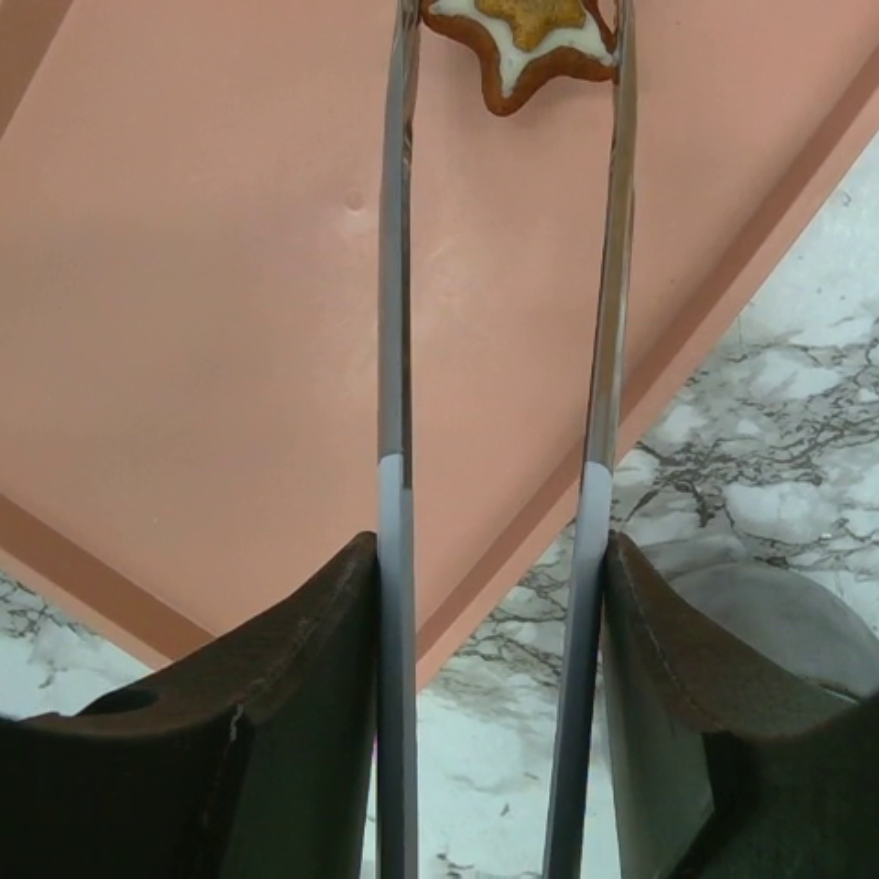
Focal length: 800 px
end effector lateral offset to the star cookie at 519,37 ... 0.5 cm to the right
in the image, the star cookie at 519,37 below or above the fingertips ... above
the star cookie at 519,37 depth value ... 18.3 cm
